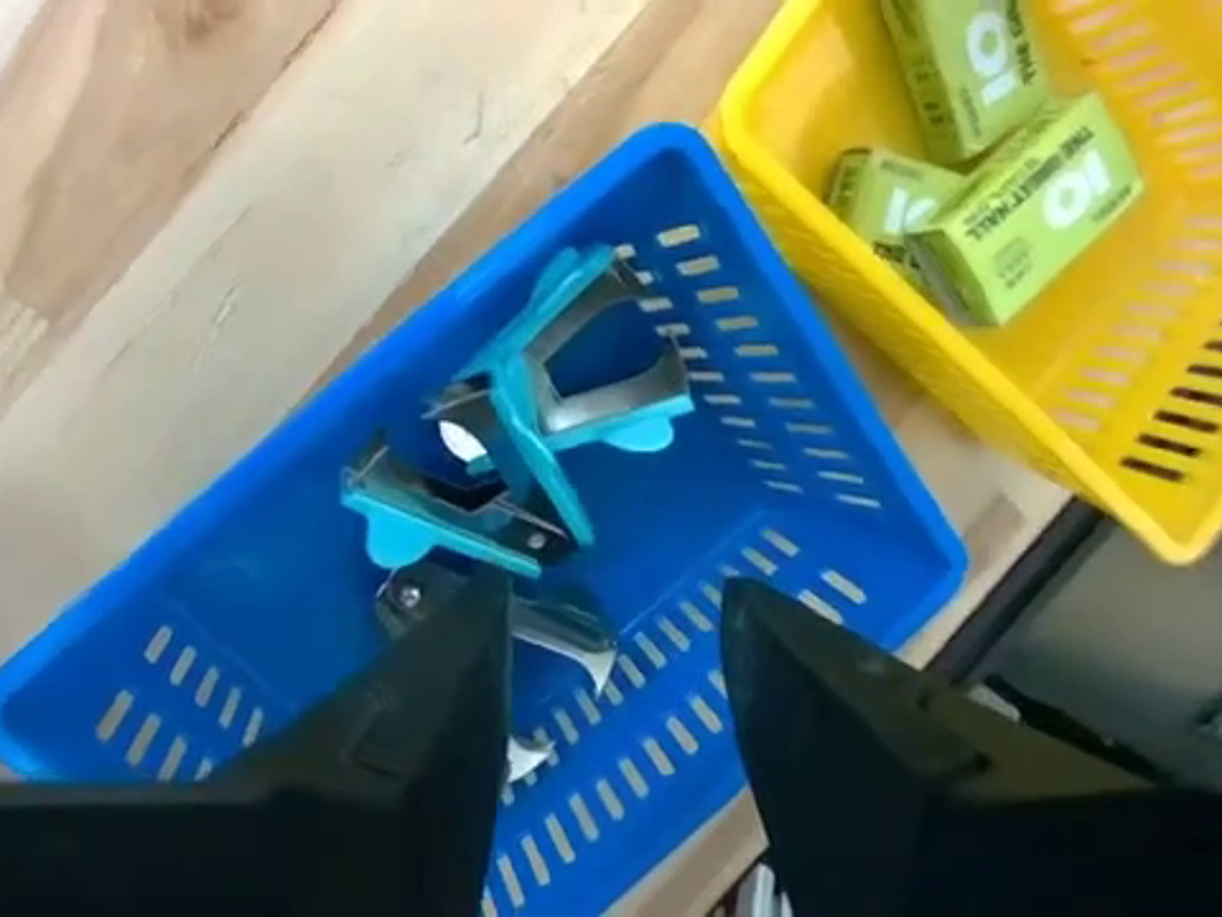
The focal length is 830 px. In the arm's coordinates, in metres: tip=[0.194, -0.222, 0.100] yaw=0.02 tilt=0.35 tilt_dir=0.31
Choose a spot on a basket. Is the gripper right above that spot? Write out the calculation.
Basket: at (1151, 380)
Going straight down, the gripper lands at: (467, 462)
Error right in the picture ≈ 0.180 m
Error up in the picture ≈ 0.013 m
Picture right, in the arm's axes = (cos(yaw), sin(yaw)) = (cos(0.02), sin(0.02)) = (1.000, 0.020)
Picture up, in the arm's axes = (-sin(yaw), cos(yaw)) = (-0.020, 1.000)
Move = error right · picture right + error up · picture up = 0.180 · (1.000, 0.020) + 0.013 · (-0.020, 1.000) = (0.180, 0.017) m
New position = tip + move = (0.194, -0.222) + (0.180, 0.017) = (0.374, -0.205) m
Length of the move = √(0.180² + 0.017²) = 0.181 m
Lined up (within 0.02 m)? 0.181 ≥ 0.02, so no
